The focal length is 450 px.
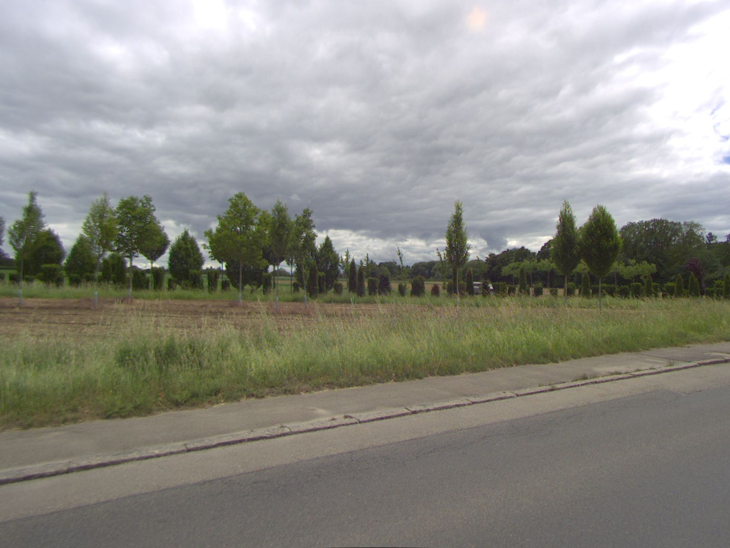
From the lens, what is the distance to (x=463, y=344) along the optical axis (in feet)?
26.0

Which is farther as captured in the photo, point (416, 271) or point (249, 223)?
point (416, 271)

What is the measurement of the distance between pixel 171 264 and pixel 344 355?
3835 cm

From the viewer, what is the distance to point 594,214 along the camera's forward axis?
2217cm

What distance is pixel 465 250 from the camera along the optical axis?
65.8ft

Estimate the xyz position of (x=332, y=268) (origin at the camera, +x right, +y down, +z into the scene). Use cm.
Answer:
(-296, -45, 4121)

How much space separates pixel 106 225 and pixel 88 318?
6.94 m

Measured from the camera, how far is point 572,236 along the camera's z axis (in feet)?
73.4

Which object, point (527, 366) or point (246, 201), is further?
point (246, 201)

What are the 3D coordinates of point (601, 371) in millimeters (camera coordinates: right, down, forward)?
(3969, 1560, 7396)

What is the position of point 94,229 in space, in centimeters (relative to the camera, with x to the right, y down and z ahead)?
(-1192, -187, 2026)

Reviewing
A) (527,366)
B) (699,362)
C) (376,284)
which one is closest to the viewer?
(527,366)

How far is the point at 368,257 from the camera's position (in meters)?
41.9

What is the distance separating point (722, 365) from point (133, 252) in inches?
924

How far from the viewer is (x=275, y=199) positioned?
65.9 feet

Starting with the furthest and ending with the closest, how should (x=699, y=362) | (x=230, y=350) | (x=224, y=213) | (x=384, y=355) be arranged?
(x=224, y=213) > (x=699, y=362) > (x=384, y=355) > (x=230, y=350)

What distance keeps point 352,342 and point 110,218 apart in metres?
17.5

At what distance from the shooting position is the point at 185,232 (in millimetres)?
42146

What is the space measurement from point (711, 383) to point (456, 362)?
13.1ft

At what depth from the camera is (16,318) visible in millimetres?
14477

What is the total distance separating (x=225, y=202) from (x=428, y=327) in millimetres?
15772

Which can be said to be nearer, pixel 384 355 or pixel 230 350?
pixel 230 350

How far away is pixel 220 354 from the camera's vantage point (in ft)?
21.4
